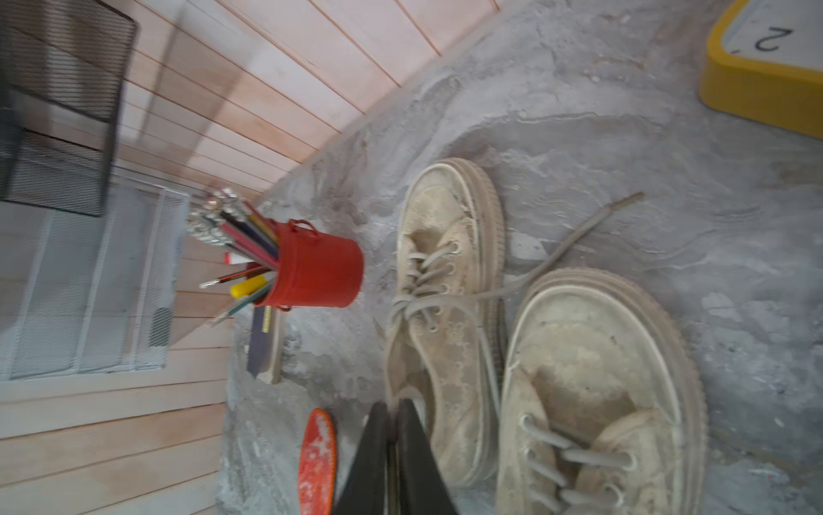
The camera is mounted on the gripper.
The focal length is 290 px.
A person facing toward the camera: which side of the loose orange insole at [317, 459] is the beige laced shoe at [592, 348] on for them, right or left?
Answer: Left.
To have a horizontal scan of the image reach the beige laced shoe at [592, 348] only after the loose orange insole at [317, 459], should it begin at the left or right edge?
Answer: Left.
To make 'the loose orange insole at [317, 459] is ___ the camera than the beige laced shoe at [592, 348]' true, which would you put in the blank, farther from or closer to?
Answer: Farther from.
Which of the loose orange insole at [317, 459] or the beige laced shoe at [592, 348] has the larger y coordinate if y increases upward in the image?
Answer: The beige laced shoe.
